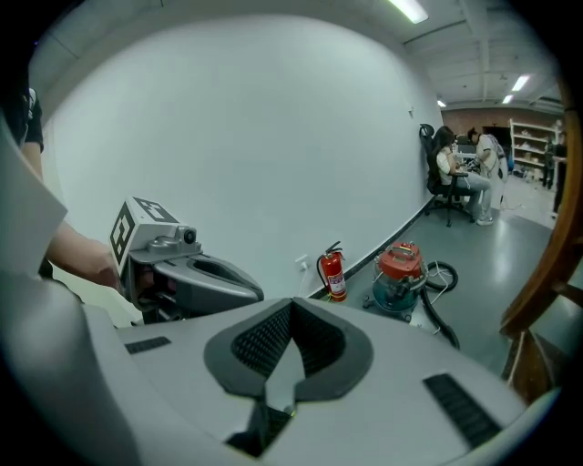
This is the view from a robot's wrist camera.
The vacuum cleaner at 401,278 and the point at 281,260 are 65 cm apart.
Looking through the camera, the vacuum cleaner at 401,278 is about 53 cm away.
Between the point at 255,158 and the point at 226,227, the distance is 36 cm.
The point at 168,279 appears at a camera distance of 9 cm.
